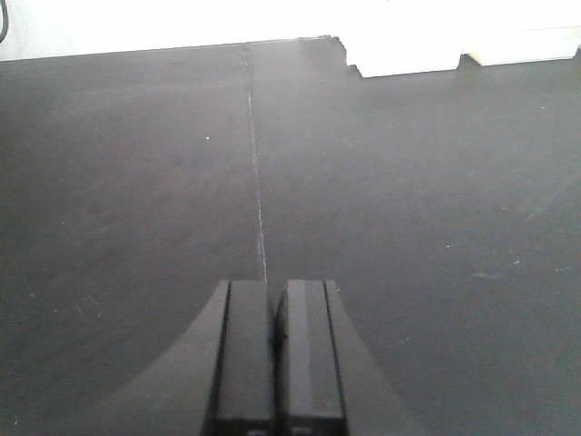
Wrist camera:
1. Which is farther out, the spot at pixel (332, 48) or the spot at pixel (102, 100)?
spot at pixel (332, 48)
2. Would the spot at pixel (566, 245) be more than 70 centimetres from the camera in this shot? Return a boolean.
False
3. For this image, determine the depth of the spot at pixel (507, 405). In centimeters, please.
23.9
